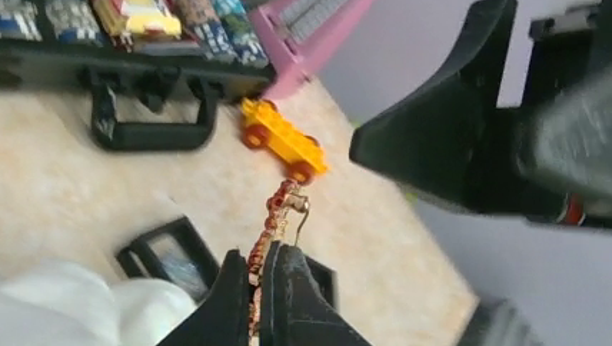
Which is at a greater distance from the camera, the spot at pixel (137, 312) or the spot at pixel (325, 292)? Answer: the spot at pixel (325, 292)
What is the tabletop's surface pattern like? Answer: Beige and faintly mottled
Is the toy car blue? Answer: No, it's yellow-orange.
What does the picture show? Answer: A dark gripper holds a gold, red-beaded piece of jewelry above a light tabletop with a yellow toy car, a black case, a pink object and some white material.
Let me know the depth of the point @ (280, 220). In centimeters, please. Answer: approx. 15.8 cm
